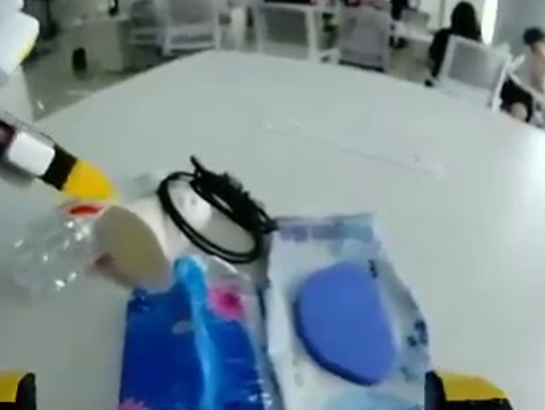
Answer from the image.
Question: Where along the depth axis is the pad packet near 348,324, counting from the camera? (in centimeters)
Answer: around 23.0 cm

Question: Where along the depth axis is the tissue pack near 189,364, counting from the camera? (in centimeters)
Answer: around 17.8 cm

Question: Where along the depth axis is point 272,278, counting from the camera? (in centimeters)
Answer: around 25.9 cm

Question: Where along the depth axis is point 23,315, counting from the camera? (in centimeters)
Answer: around 21.6 cm

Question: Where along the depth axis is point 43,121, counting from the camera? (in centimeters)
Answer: around 56.9 cm

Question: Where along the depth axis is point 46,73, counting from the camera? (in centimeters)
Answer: around 377.6 cm

